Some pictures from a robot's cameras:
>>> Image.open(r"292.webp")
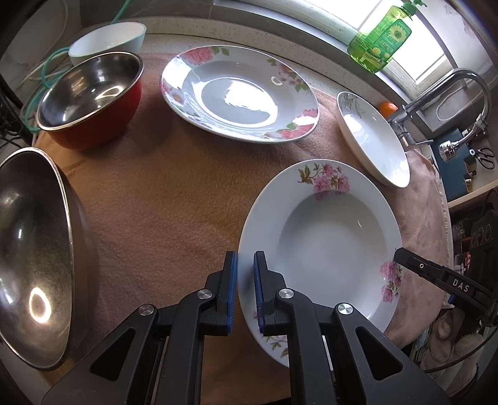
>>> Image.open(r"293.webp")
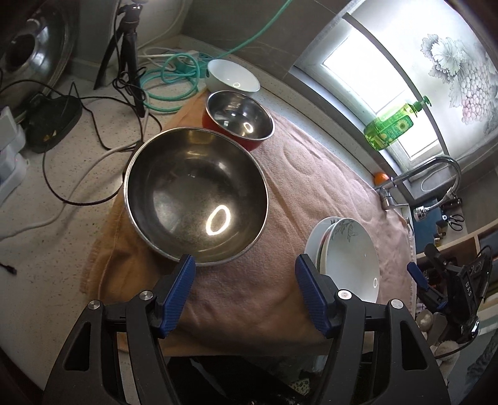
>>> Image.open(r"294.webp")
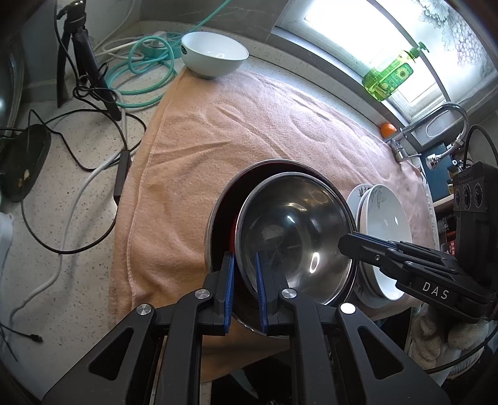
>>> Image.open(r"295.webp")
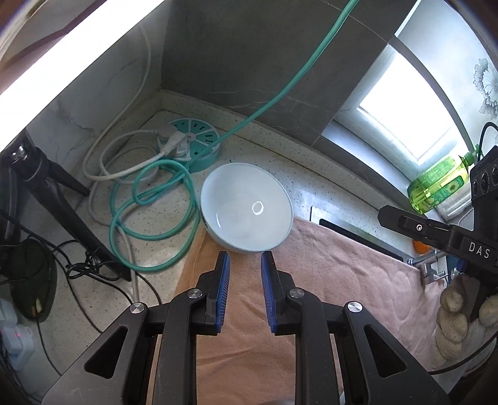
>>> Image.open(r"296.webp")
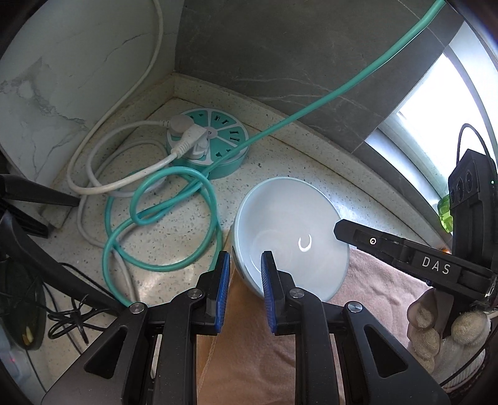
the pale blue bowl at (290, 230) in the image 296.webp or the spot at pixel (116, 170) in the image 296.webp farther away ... spot at pixel (116, 170) in the image 296.webp
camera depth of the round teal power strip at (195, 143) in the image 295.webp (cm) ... 30.4
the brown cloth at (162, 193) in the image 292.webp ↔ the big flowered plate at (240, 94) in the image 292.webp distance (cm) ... 15.0
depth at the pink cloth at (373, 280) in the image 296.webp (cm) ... 21.2
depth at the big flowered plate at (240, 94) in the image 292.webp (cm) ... 20.2
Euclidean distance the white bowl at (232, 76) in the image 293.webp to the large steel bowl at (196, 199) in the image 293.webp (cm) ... 28.9
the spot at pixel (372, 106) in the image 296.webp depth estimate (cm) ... 21.0
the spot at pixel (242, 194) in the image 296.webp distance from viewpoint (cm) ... 25.0
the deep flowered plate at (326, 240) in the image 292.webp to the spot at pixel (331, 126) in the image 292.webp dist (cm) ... 16.4
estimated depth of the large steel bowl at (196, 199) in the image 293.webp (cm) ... 19.4
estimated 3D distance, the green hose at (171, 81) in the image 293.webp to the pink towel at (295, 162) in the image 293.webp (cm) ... 32.0
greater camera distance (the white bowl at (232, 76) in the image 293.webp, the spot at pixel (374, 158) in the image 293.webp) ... spot at pixel (374, 158) in the image 293.webp
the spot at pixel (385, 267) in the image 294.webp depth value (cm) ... 10.6
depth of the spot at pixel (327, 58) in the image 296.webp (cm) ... 18.2
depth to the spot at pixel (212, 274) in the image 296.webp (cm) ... 9.4
